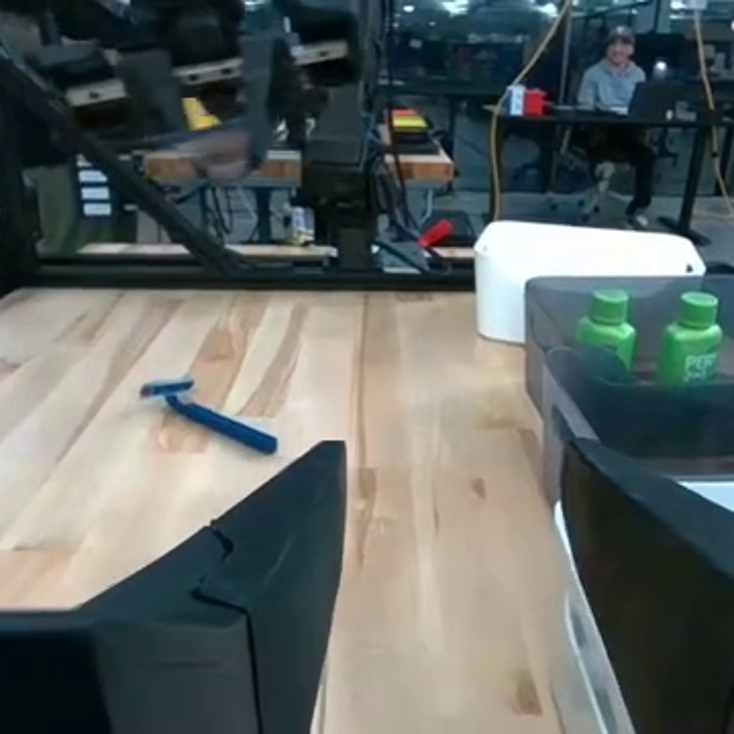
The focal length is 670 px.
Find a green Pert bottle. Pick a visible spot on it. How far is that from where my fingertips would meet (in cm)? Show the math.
Where the fingertips would meet: at (469, 476), depth ≈ 10.9 cm
Green Pert bottle: at (604, 333), depth ≈ 41.6 cm
Forward = object depth - fingertip depth = 41.6 - 10.9 = 30.7 cm
Right of the fingertips ≈ 11.4 cm
Down from the fingertips ≈ -3.7 cm
Total distance = √(forward² + right² + down²) = √(30.7² + 11.4² + (-3.7)²) = 33.0 cm
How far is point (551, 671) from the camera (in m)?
0.280
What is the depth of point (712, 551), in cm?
6.8
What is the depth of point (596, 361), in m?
0.393
